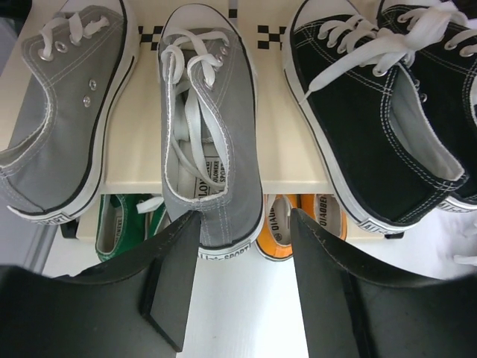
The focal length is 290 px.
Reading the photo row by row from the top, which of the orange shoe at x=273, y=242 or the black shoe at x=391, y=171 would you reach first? the black shoe
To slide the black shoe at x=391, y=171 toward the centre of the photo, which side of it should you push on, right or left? right
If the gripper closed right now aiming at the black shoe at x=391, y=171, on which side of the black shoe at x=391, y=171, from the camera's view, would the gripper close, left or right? left
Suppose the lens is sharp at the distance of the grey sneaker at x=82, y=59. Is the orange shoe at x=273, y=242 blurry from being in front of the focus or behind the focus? behind the focus
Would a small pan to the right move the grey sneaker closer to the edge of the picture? yes
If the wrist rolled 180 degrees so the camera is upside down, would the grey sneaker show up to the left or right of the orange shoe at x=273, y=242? right
